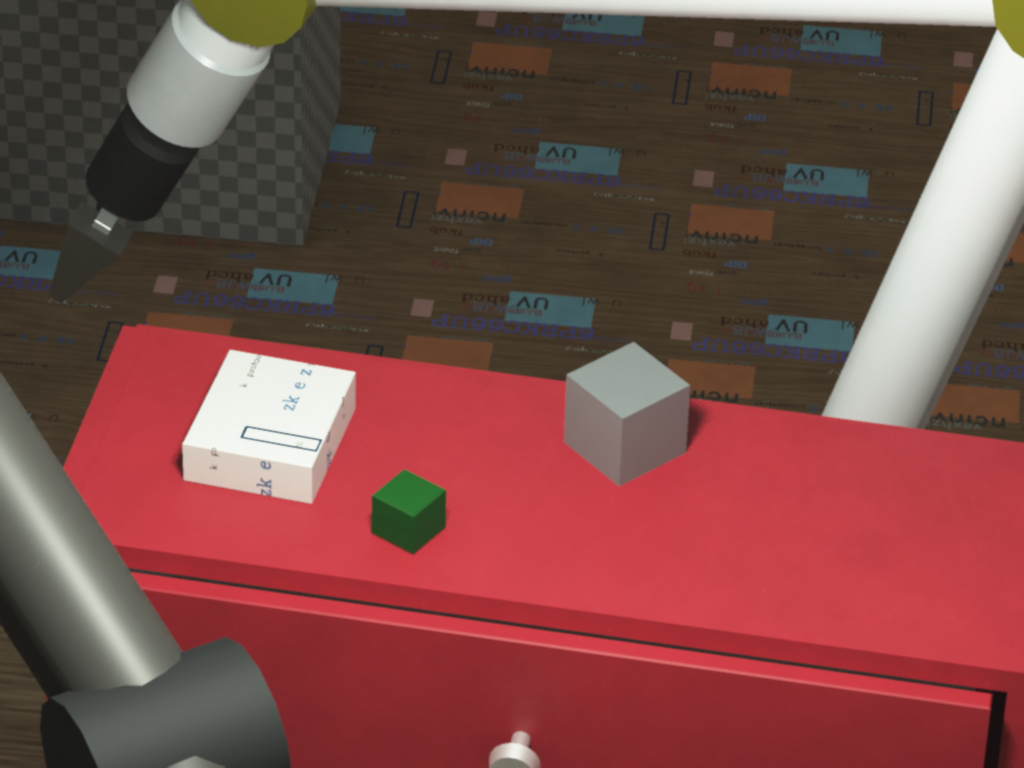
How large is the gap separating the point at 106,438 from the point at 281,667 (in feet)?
0.542

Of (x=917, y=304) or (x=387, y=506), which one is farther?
(x=917, y=304)

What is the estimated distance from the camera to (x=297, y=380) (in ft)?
7.743

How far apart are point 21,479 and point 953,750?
0.524m

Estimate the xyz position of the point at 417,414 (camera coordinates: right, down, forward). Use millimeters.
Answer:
(-52, 17, 2382)

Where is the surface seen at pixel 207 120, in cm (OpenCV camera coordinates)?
(-18.3, -15.8, 258.9)

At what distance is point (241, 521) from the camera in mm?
2308

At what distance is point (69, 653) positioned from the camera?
2040 millimetres

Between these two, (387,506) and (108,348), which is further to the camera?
(108,348)

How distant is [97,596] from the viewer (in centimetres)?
204.6

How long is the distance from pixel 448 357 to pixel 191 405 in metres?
1.789

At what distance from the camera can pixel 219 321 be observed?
4.205 m

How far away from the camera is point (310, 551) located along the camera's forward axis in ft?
7.515

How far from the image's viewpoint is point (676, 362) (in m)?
4.170

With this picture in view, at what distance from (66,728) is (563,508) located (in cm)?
38.8

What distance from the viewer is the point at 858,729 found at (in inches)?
88.87

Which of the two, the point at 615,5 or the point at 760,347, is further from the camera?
the point at 760,347
